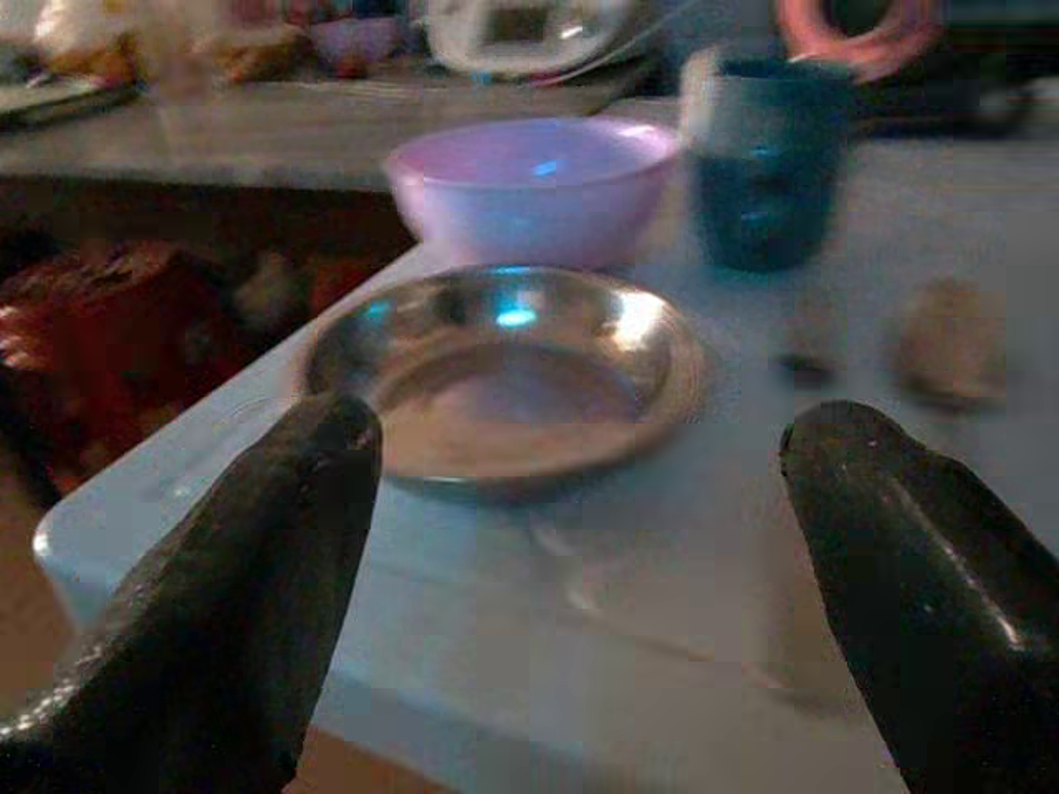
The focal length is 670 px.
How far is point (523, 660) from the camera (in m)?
0.158
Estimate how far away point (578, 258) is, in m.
0.302
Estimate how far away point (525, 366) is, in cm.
26.2
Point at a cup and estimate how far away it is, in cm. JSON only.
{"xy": [763, 157], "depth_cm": 29.6}
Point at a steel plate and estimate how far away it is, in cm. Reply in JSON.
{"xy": [505, 374], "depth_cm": 25.8}
